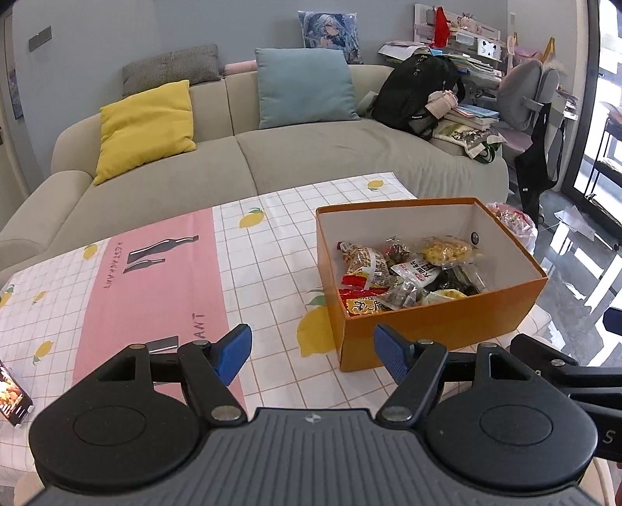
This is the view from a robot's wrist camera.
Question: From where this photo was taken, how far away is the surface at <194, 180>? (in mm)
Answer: About 810 mm

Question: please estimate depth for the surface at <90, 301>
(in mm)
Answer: About 452 mm

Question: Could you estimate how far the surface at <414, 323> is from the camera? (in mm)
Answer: About 295 mm

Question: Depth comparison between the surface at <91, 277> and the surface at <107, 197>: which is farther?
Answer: The surface at <107, 197>

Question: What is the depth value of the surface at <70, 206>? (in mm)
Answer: About 813 mm

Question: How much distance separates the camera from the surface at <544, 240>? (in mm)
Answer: About 1186 mm

